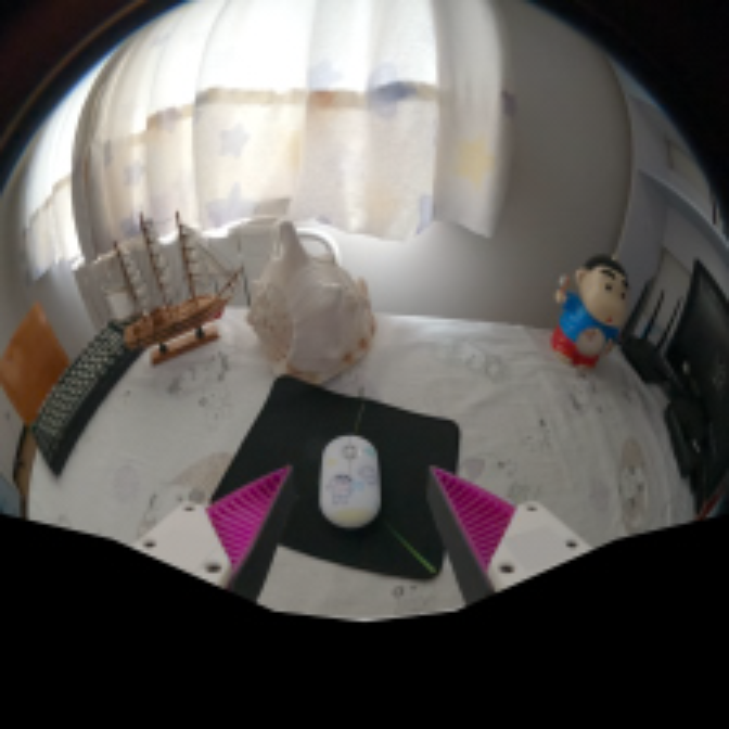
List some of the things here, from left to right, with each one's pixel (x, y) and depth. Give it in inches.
1. wooden model ship: [177, 327]; 14.2 in
2. black mouse pad: [297, 418]; 13.3 in
3. large conch shell: [310, 320]; 13.1 in
4. white computer mouse: [349, 489]; 9.8 in
5. cartoon boy figurine: [593, 317]; 14.7 in

